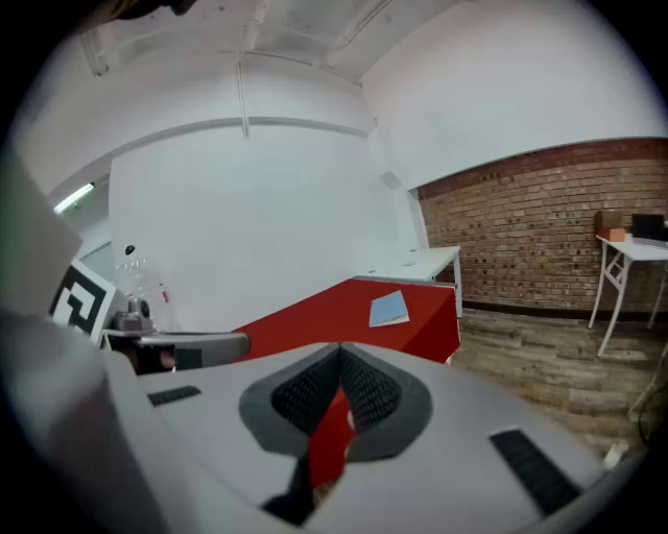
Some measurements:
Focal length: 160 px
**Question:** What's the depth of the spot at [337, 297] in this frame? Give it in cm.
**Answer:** Estimated at 96.4 cm.

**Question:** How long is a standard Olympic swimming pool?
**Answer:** An Olympic swimming pool is 50 metres long.

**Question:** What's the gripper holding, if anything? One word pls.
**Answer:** nothing

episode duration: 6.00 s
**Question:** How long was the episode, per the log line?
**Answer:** 6.00 s

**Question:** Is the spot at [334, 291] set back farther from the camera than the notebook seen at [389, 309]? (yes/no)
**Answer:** Yes.

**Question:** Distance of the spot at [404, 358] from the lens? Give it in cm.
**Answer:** It's roughly 7.7 cm from the lens.

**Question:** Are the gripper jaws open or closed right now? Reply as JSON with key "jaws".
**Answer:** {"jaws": "closed"}

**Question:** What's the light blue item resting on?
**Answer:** the red-covered table

